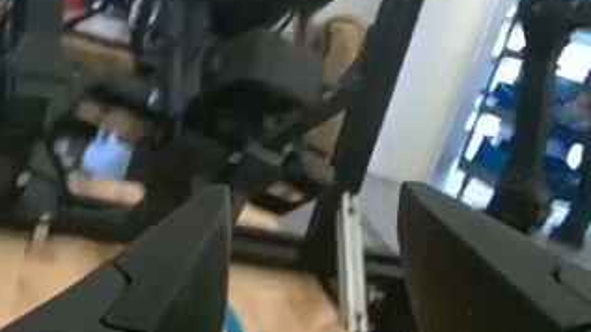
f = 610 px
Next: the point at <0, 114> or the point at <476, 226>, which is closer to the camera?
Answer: point at <476, 226>
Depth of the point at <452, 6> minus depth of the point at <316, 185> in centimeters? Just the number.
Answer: 373.7
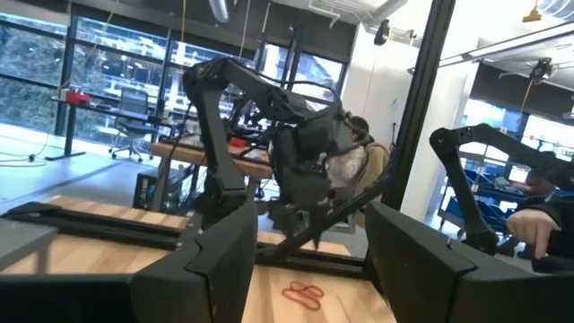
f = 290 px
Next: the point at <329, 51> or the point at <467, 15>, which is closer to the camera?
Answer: point at <467, 15>
